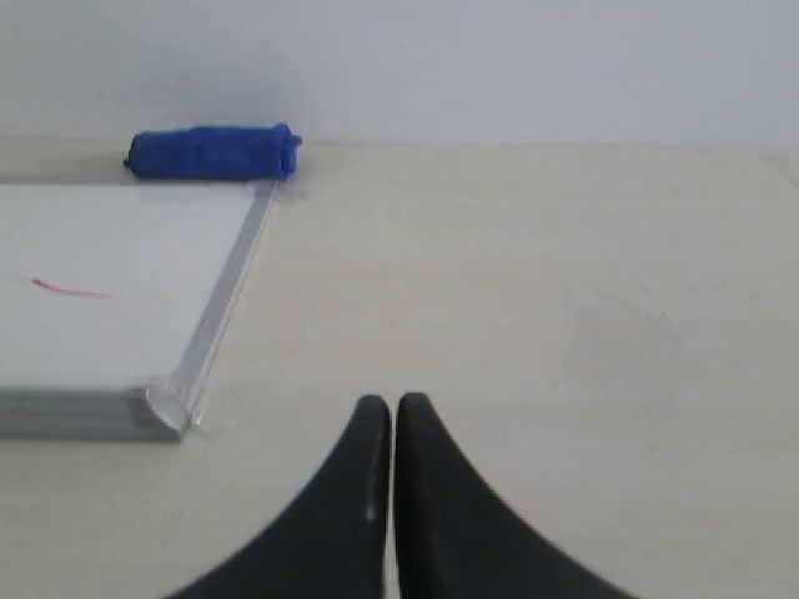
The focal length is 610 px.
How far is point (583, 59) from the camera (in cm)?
60.2
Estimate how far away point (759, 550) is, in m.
0.287
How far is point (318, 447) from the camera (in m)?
0.337
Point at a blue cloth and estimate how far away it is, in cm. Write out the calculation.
Pixel: (201, 152)
Edges: (129, 152), (296, 152)
Size in pixels = 296 - 129 = 167 px
Actual size: about 15.4 cm
Depth = focal length * actual size / size in pixels = 610 * 15.4 / 167 = 56.3 cm
